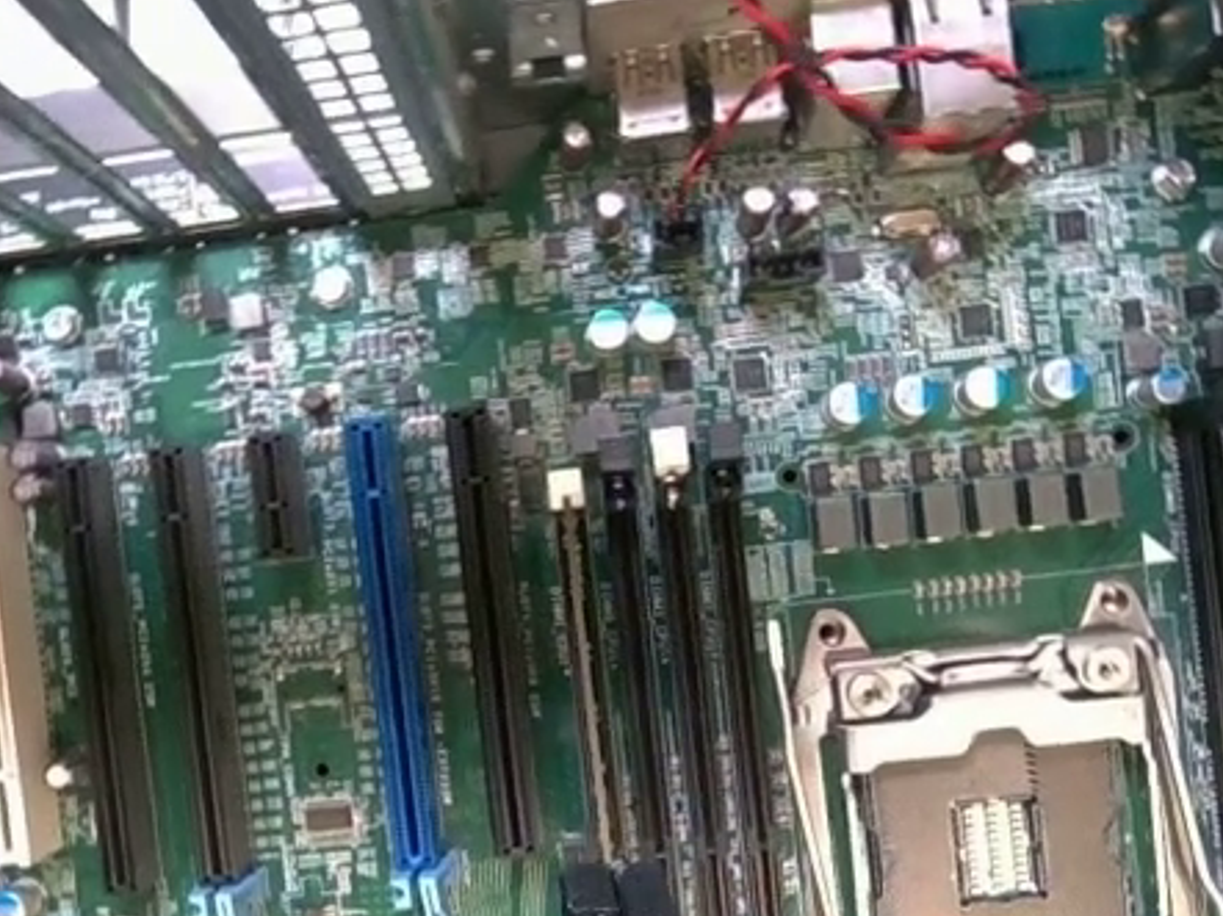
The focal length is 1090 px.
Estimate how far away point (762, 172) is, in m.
0.22
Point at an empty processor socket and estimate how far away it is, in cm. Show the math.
Position in the image: (1000, 842)
Opposite edges: (812, 860), (1195, 822)
Size in pixels = sqrt((1195 - 812)^2 + (860 - 822)^2) = 385 px
True size ≈ 7.4 cm
Distance from the camera = focal length * true size / size in pixels = 1090 * 7.4 / 385 = 21.0 cm
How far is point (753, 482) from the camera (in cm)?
22.0
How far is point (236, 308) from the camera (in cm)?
22.5
